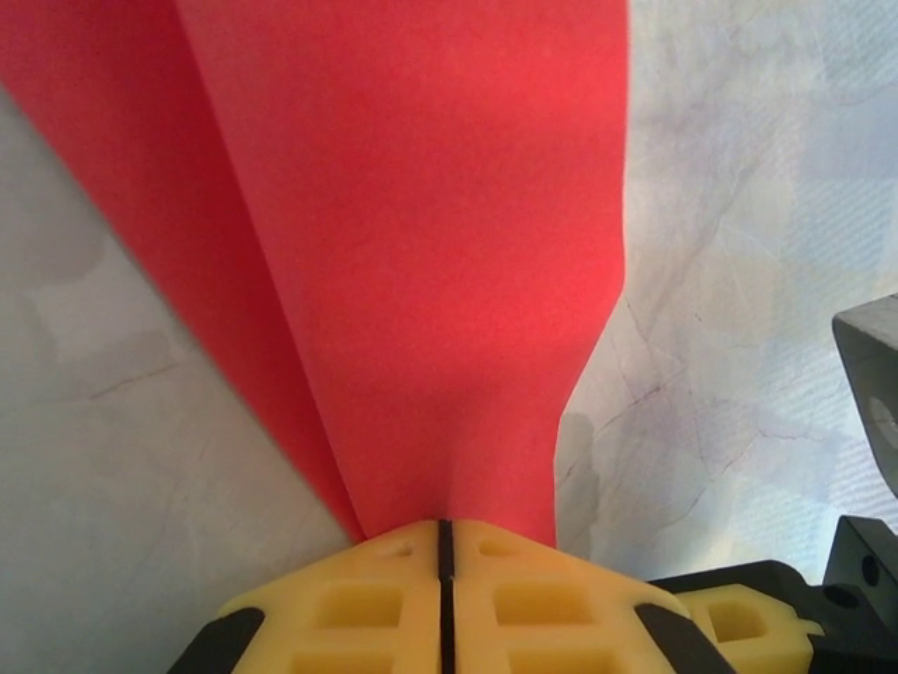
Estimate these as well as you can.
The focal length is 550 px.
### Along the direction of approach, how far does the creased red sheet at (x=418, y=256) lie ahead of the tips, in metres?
0.008 m

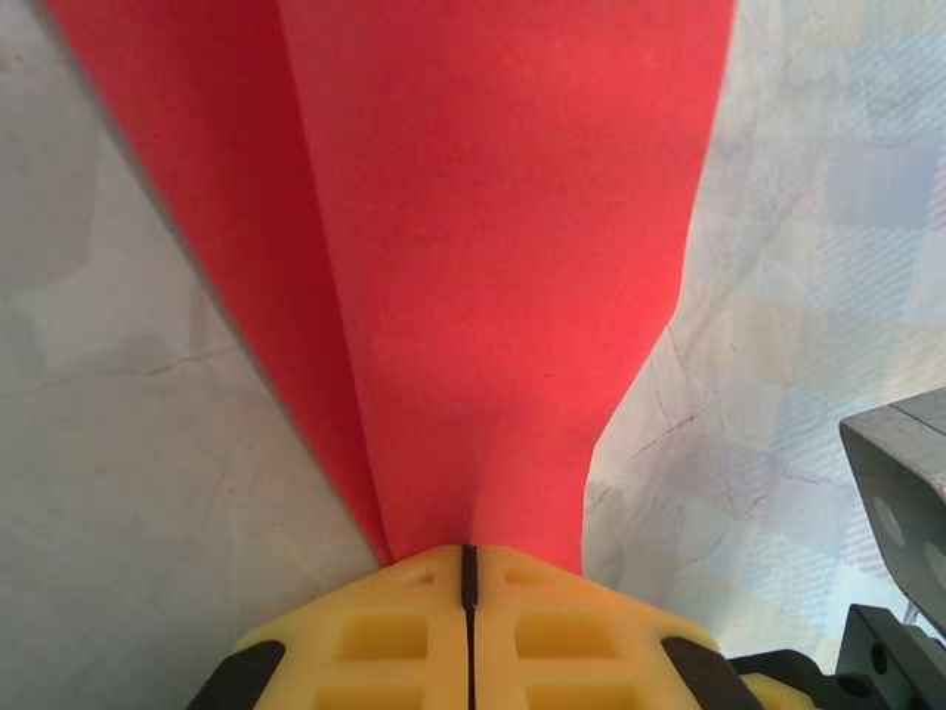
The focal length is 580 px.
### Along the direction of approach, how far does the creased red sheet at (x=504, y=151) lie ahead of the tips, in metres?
0.018 m

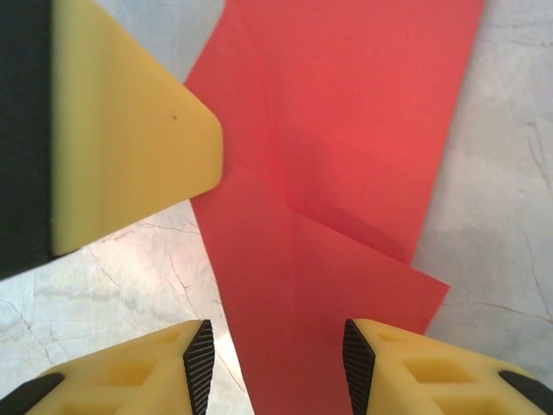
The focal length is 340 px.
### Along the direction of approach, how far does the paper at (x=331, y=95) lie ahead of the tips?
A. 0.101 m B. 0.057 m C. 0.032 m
B. 0.057 m

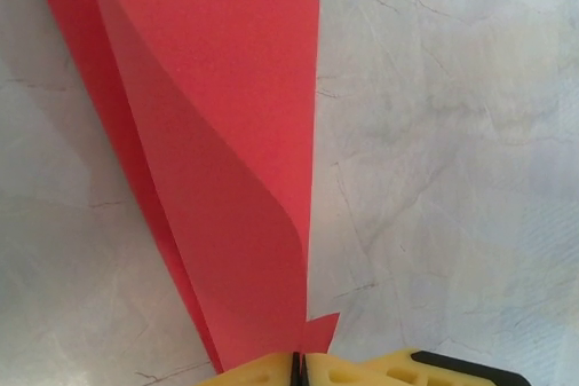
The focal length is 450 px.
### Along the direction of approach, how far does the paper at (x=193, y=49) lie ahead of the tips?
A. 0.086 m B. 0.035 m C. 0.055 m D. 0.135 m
C. 0.055 m

